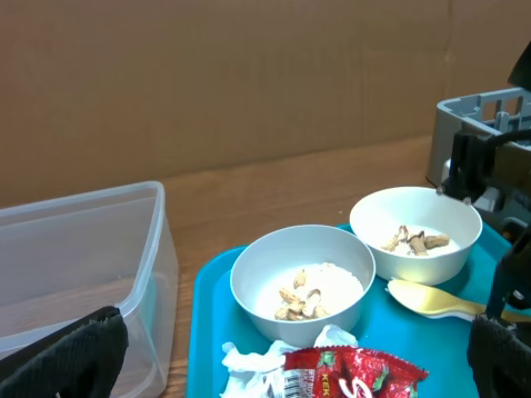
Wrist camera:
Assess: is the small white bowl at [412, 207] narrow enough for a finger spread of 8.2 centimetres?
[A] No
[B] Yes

A

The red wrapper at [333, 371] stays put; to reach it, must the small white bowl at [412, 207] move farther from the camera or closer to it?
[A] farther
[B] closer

B

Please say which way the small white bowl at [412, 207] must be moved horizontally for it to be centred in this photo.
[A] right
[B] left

B

